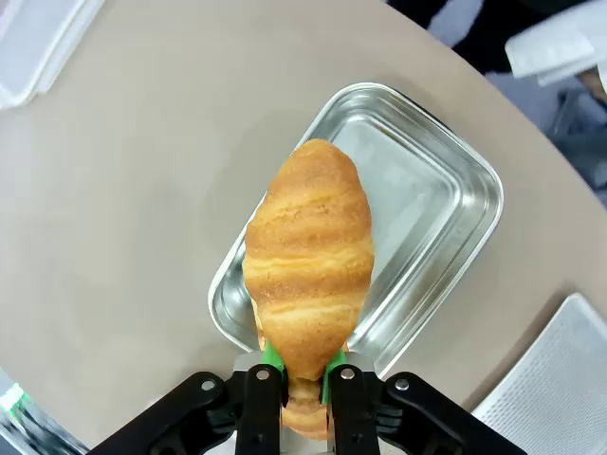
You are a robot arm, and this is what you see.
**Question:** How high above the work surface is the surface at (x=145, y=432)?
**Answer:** Approximately 19.3 centimetres

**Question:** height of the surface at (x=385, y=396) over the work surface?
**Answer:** Approximately 16.5 centimetres

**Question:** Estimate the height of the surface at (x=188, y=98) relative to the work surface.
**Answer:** Approximately 0.0 centimetres

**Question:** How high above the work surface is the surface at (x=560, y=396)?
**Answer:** Approximately 0.0 centimetres

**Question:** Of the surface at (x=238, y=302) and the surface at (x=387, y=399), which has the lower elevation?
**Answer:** The surface at (x=238, y=302)

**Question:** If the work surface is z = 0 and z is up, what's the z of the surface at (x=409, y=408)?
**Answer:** Approximately 17.1 centimetres

